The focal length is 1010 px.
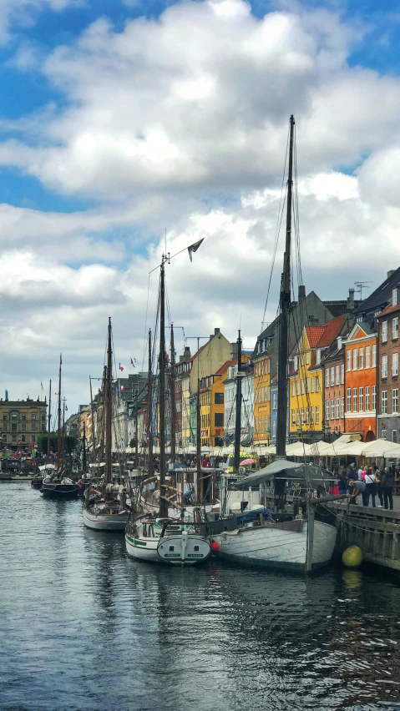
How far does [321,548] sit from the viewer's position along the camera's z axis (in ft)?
133

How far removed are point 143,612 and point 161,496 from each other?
1452cm

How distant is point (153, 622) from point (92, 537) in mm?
30690

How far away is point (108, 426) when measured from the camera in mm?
75000

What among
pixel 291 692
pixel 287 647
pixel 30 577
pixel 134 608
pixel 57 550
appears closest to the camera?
pixel 291 692

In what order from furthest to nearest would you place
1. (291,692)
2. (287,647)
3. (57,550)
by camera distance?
(57,550)
(287,647)
(291,692)

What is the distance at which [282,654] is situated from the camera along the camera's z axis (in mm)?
26953

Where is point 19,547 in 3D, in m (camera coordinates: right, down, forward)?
(-9.97, 10.64, 56.00)

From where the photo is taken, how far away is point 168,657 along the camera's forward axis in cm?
2667

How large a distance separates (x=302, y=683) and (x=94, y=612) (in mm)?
11188

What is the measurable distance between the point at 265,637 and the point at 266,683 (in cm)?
495

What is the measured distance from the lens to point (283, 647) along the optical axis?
27.8 meters

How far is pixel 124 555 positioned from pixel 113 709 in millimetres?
28301

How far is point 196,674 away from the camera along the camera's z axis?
81.8 feet

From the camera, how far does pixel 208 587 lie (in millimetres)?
38406

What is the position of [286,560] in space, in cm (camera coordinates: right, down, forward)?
(349, 823, 4069)

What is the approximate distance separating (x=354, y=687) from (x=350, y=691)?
1.28 feet

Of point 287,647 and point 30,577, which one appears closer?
point 287,647

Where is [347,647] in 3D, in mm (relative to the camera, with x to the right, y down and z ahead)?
(4011, 7944, 27500)

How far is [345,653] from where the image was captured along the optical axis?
26.9 m

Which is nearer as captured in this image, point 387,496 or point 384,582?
point 384,582

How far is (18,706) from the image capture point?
22.5 metres
